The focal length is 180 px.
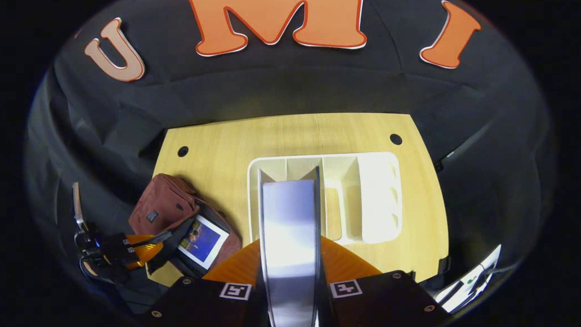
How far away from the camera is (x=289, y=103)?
1.828 feet

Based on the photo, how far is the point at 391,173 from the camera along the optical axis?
374 millimetres

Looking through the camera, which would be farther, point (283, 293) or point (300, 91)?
point (300, 91)

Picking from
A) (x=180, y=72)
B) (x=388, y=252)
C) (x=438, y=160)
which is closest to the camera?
(x=180, y=72)

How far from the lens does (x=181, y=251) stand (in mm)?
424

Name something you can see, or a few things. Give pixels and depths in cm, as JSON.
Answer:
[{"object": "bookshelf", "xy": [373, 197], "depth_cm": 36.6}, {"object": "bag", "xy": [164, 211], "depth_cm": 43.5}, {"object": "blue cover", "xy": [203, 241], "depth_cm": 44.5}]

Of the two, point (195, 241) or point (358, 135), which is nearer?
point (195, 241)

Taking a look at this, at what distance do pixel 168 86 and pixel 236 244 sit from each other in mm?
550

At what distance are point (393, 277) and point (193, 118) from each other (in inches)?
28.87

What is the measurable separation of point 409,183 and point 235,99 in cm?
66.1

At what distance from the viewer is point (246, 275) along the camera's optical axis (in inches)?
3.29

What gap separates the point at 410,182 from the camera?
0.54 metres

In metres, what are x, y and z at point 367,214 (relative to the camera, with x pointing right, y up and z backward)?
(0.166, -0.126, -0.354)

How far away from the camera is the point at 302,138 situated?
63.5cm

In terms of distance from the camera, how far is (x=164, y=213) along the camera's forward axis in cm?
43.3

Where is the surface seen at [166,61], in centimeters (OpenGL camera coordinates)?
(-29.4, 28.0, -29.0)

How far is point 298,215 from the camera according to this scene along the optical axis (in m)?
0.11

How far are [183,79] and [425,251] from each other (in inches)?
37.92
